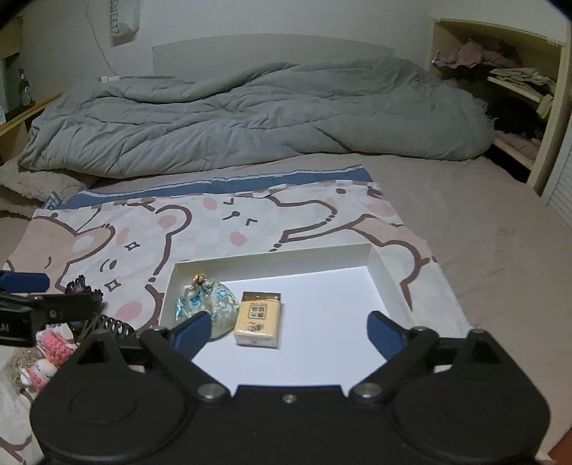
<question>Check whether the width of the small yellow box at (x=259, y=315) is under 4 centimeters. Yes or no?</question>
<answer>No</answer>
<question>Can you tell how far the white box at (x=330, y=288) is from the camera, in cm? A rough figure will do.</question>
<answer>41 centimeters</answer>
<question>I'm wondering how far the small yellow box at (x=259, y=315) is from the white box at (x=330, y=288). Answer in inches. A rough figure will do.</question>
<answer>5 inches</answer>
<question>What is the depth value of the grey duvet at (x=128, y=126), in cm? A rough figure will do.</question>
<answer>69 centimeters</answer>
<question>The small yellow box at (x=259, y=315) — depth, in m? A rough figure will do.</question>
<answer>0.34 meters</answer>
